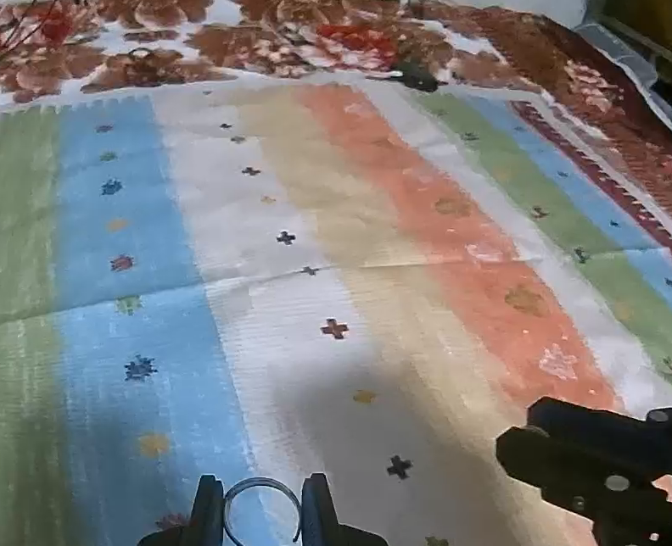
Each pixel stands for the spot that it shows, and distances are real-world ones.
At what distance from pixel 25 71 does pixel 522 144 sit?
2.465ft

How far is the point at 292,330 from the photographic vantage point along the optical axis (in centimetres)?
37.3

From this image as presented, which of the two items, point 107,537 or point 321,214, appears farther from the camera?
point 321,214

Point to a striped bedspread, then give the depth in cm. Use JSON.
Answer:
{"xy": [168, 282], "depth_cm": 39.1}

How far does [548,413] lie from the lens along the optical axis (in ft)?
0.55

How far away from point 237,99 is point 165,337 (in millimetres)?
420

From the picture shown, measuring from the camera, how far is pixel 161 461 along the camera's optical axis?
0.28 meters

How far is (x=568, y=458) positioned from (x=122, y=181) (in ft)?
1.54

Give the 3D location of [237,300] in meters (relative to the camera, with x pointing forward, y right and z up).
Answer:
(0.384, -0.073, -0.020)

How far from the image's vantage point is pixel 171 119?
0.59 metres

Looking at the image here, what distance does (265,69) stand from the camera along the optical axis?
75.2 centimetres

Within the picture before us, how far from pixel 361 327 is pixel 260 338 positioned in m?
0.08

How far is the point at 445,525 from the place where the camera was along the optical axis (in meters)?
0.28

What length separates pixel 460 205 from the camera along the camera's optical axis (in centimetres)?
55.3

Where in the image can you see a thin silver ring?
(261, 486)

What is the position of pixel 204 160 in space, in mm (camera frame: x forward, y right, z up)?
(533, -134, 122)

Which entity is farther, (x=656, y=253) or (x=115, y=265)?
(x=656, y=253)

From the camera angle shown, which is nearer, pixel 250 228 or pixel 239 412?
pixel 239 412

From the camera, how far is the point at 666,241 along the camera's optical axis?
641 mm
